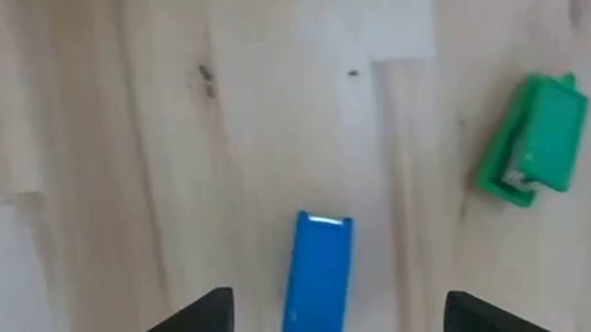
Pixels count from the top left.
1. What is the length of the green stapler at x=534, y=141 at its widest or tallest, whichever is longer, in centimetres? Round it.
4 centimetres
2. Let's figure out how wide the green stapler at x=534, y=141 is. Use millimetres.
24 millimetres
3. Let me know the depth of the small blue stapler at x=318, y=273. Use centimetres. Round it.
13 centimetres
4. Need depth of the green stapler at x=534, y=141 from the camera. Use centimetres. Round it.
12 centimetres
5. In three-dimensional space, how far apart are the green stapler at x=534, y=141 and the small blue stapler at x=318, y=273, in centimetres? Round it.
7 centimetres
